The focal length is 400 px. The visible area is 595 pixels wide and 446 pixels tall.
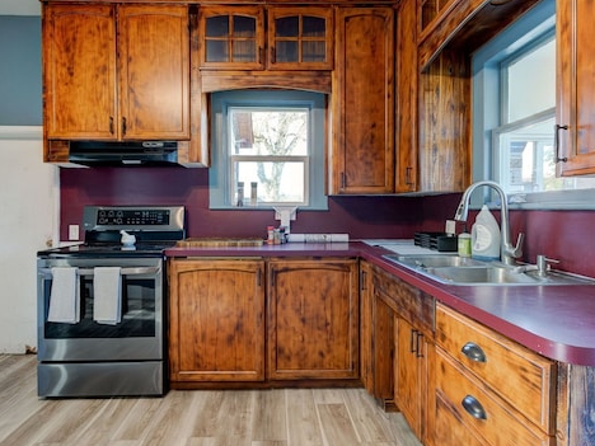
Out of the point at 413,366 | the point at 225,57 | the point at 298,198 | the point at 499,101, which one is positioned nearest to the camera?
the point at 413,366

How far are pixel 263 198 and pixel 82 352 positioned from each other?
63.3 inches

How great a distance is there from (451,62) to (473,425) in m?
1.97

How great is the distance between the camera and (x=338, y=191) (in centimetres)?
274

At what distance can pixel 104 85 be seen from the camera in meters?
2.62

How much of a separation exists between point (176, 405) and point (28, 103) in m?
2.50

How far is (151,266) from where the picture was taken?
242 centimetres

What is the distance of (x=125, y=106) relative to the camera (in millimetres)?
2642

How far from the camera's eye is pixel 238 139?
3114mm

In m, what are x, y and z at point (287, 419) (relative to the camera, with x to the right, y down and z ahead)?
(-0.05, 1.08, 2.21)

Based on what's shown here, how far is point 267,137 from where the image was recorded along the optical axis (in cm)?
312

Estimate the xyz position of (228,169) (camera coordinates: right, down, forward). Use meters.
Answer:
(-0.54, -0.42, 3.09)

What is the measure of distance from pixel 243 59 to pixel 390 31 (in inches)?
40.2

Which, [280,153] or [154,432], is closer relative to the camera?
[154,432]

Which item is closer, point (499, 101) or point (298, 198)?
point (499, 101)

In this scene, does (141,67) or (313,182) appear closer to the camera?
(141,67)

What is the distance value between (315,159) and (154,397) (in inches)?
78.0

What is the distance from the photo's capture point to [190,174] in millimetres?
3085

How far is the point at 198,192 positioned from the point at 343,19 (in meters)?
1.64

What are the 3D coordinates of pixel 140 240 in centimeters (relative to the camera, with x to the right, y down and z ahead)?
(-120, 13, 301)

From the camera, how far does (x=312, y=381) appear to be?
101 inches

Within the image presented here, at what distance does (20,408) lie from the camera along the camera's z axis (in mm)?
2305

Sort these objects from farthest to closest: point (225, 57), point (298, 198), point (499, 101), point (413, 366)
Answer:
point (298, 198) > point (225, 57) > point (499, 101) > point (413, 366)
